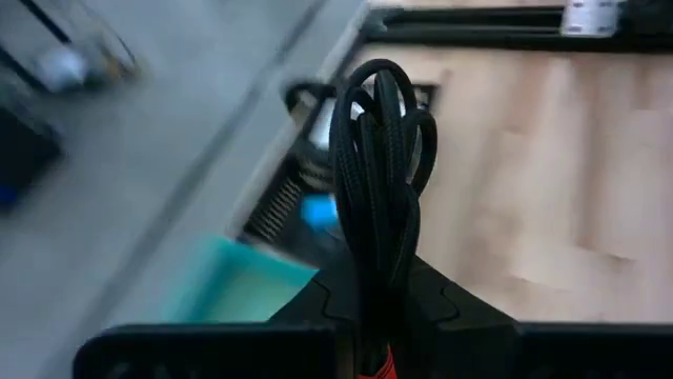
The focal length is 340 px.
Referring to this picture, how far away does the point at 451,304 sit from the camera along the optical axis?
0.06 metres

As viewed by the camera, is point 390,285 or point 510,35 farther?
point 510,35

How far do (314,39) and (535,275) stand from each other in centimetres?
202.9

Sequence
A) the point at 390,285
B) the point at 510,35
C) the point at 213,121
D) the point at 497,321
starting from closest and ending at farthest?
the point at 497,321, the point at 390,285, the point at 510,35, the point at 213,121

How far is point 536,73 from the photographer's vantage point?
1.546 feet

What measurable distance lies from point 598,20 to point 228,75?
6.588 feet

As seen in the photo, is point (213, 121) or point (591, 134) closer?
point (591, 134)

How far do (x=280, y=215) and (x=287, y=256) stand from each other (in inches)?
2.03

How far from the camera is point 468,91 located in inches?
18.88

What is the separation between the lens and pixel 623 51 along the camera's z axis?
0.42m

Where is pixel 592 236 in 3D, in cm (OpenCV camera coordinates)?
(25.0, 4.3, 33.3)

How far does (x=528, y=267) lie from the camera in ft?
1.09

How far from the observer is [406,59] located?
515 millimetres

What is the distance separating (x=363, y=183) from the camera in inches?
3.12

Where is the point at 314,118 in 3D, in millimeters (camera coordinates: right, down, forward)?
(-30, -92, 422)

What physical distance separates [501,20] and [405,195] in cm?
51.3

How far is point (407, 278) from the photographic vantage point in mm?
75

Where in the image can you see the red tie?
(390,371)
